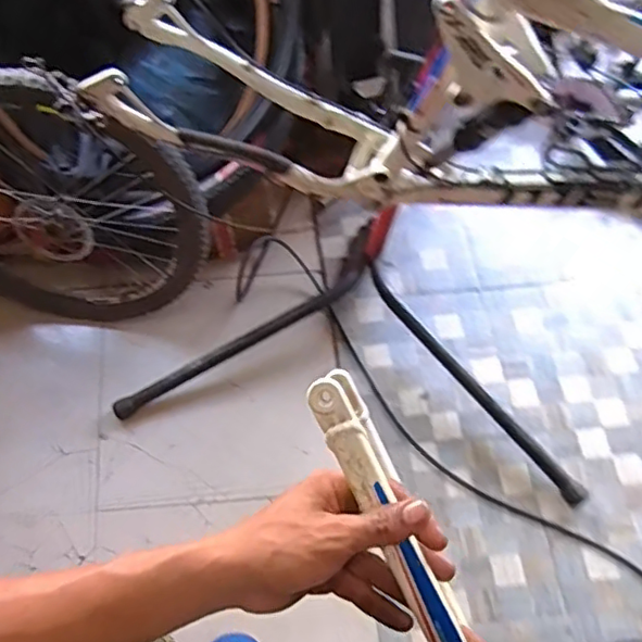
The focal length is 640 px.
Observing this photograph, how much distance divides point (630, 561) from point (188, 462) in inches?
38.35

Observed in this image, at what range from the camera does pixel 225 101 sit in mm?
1406

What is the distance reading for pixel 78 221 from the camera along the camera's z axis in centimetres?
131.3

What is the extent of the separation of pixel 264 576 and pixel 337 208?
1.444 metres

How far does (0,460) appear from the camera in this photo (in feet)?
4.520

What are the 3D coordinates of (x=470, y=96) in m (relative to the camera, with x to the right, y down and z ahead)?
(0.157, -0.241, 0.725)

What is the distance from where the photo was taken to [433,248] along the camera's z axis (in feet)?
5.720

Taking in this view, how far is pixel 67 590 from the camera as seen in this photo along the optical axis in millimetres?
375

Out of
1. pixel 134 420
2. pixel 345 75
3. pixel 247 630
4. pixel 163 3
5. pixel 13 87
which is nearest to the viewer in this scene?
pixel 163 3

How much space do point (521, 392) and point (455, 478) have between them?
269 mm

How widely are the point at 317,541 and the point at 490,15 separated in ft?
1.749

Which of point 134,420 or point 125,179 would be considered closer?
point 125,179

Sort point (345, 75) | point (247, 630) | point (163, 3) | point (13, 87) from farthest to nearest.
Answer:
point (345, 75), point (247, 630), point (13, 87), point (163, 3)

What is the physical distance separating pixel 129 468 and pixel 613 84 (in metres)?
1.586

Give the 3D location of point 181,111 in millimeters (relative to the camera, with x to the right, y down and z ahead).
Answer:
(-306, -451, 1377)

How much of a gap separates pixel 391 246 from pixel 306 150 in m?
0.326

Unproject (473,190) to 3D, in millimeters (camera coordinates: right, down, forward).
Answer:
(195, -170, 882)

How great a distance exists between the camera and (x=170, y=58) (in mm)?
1357

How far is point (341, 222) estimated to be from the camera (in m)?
1.742

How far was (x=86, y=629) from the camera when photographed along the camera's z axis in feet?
1.225

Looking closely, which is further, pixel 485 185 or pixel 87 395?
pixel 87 395

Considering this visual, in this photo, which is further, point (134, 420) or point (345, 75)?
point (345, 75)

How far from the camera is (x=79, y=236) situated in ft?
4.338
